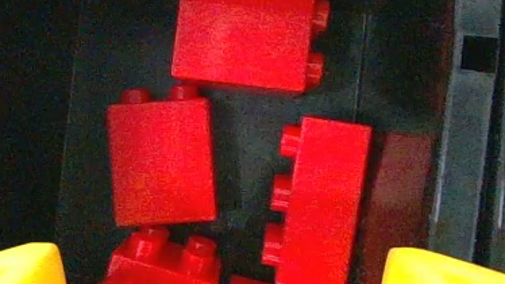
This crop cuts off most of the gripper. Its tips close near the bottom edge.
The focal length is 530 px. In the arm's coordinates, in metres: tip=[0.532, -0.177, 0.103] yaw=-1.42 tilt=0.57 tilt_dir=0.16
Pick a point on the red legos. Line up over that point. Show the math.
Red legos: at (247, 31)
Going straight down, the gripper lands at: (226, 209)
Error right in the picture ≈ 0.006 m
Error up in the picture ≈ 0.054 m
Picture right, in the arm's axes = (cos(yaw), sin(yaw)) = (cos(-1.42), sin(-1.42)) = (0.150, -0.989)
Picture up, in the arm's axes = (-sin(yaw), cos(yaw)) = (0.989, 0.150)
Move = error right × picture right + error up × picture up = 0.006 × (0.150, -0.989) + 0.054 × (0.989, 0.150) = (0.054, 0.002) m
Goal = tip + move = (0.532, -0.177) + (0.054, 0.002) = (0.586, -0.175) m
Distance to move = √(0.054² + 0.002²) = 0.054 m
Lined up before moving (within 0.02 m)? 0.054 ≥ 0.02, so no
